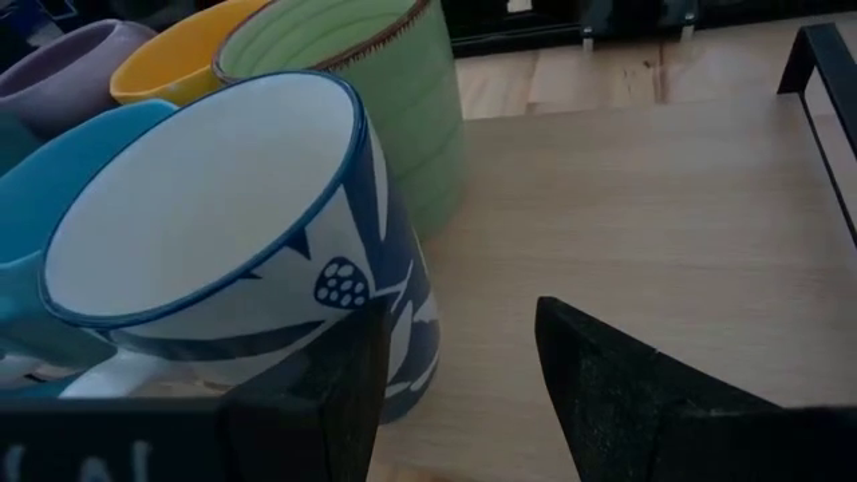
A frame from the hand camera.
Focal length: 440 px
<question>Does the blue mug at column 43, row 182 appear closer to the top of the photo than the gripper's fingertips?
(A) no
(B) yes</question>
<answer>(B) yes</answer>
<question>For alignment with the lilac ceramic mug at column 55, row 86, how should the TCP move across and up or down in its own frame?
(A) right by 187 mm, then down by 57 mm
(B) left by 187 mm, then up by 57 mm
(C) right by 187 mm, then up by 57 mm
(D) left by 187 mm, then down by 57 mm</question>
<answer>(B) left by 187 mm, then up by 57 mm</answer>
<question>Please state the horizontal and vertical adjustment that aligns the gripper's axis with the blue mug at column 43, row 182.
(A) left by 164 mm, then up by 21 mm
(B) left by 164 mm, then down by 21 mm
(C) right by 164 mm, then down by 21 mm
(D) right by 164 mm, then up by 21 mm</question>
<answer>(A) left by 164 mm, then up by 21 mm</answer>
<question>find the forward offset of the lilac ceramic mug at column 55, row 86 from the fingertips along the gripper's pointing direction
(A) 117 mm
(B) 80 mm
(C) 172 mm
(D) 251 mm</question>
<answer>(A) 117 mm</answer>
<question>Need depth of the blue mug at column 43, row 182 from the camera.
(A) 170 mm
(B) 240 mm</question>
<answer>(A) 170 mm</answer>
